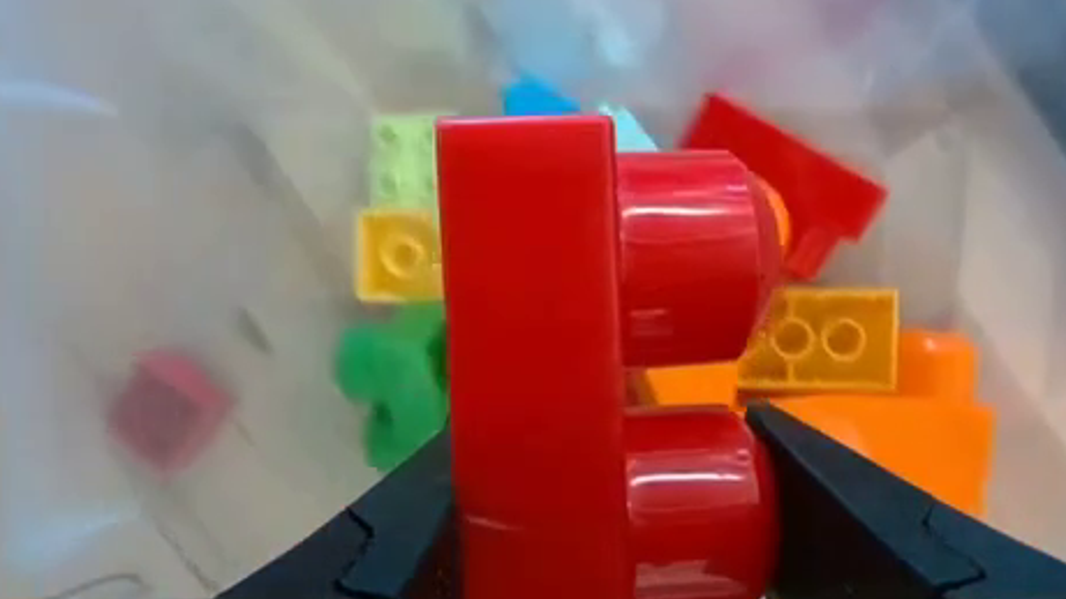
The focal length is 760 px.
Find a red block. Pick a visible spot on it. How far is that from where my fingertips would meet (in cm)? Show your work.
Where the fingertips would meet: pixel (630, 457), depth ≈ 10.9 cm
Red block: pixel (169, 410), depth ≈ 27.6 cm
Forward = object depth − fingertip depth = 27.6 − 10.9 = 16.7 cm
Right of the fingertips ≈ -15.3 cm
Down from the fingertips ≈ 1.2 cm
Total distance = √(forward² + right² + down²) = √(16.7² + (-15.3)² + 1.2²) = 22.7 cm
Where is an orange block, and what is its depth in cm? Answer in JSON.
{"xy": [923, 435], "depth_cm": 23.4}
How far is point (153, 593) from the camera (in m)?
0.310
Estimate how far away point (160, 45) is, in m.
0.285
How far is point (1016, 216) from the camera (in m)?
0.255
